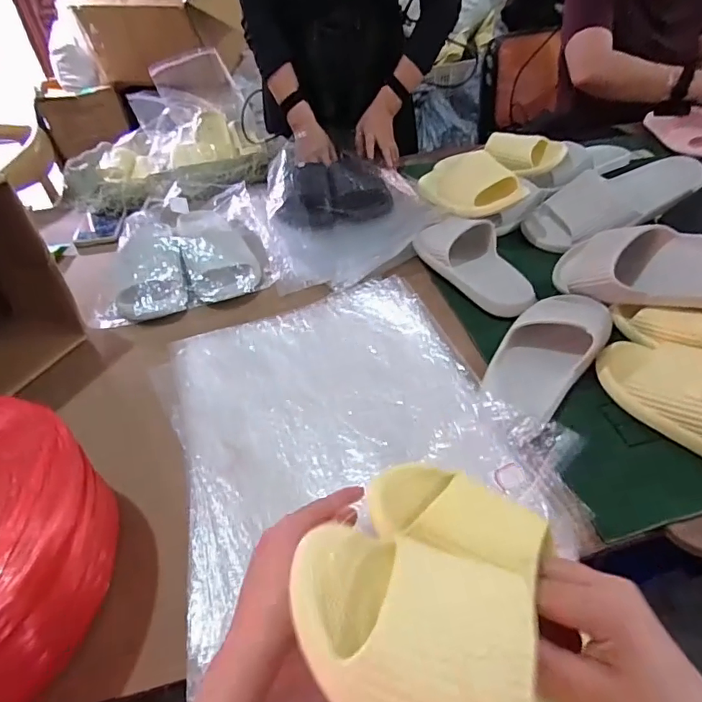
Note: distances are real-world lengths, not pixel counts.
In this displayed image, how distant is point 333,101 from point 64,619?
1.113 m

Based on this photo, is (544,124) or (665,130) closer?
(665,130)

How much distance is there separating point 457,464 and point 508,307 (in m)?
0.300

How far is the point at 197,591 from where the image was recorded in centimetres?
42.9

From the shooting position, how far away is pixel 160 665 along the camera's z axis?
1.440 feet

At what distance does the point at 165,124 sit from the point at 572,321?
48.49 inches

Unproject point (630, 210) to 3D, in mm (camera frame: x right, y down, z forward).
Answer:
(462, -232, 818)

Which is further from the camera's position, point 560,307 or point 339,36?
point 339,36

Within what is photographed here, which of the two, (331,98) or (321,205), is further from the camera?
(331,98)

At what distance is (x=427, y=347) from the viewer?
0.622m

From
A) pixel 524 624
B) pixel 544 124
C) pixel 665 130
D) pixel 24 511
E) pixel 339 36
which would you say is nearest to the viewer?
pixel 524 624

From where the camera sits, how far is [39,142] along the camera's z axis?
1.273m

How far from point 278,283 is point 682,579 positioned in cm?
111.2

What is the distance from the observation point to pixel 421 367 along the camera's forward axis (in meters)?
0.602

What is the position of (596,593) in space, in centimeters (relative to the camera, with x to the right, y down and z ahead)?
(15.0, 14.8, 30.3)

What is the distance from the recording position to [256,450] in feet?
1.732

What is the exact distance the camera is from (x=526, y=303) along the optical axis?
0.693 meters

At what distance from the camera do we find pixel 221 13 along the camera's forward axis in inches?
92.42

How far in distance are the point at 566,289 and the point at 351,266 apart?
1.107 ft

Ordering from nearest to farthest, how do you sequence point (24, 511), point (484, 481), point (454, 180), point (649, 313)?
point (24, 511)
point (484, 481)
point (649, 313)
point (454, 180)

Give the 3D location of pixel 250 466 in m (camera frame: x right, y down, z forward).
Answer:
(-0.104, 0.119, 0.511)

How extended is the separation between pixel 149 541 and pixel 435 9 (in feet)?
3.735

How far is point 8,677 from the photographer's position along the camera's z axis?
1.229 feet
